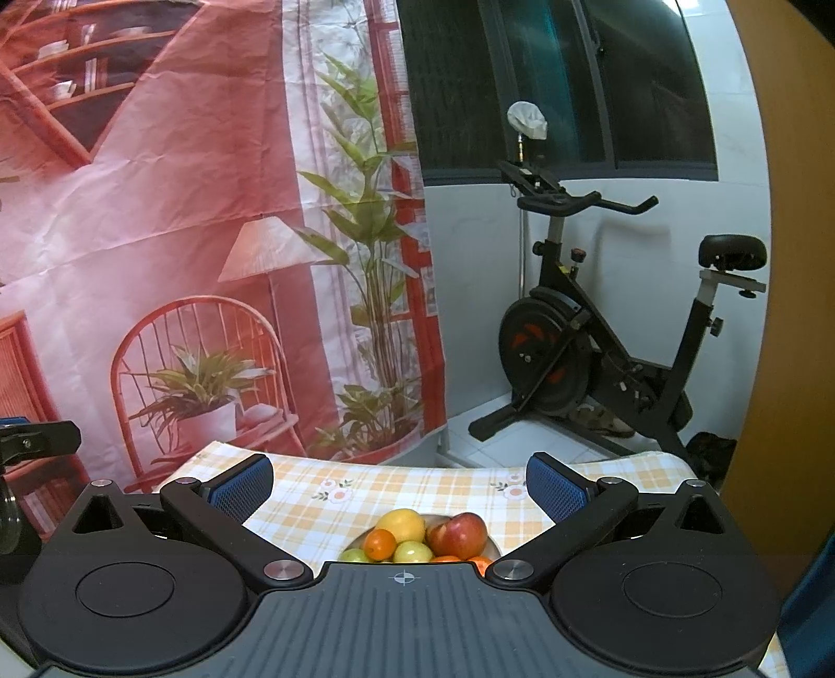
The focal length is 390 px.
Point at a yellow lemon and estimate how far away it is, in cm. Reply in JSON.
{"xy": [402, 525], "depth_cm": 43.0}
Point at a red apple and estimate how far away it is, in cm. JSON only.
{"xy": [462, 535], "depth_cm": 39.4}
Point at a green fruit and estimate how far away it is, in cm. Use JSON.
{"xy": [413, 552], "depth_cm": 39.3}
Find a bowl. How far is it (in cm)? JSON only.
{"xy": [493, 548], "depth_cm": 40.4}
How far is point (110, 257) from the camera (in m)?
0.57
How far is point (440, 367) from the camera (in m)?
1.21
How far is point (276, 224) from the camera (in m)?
0.79
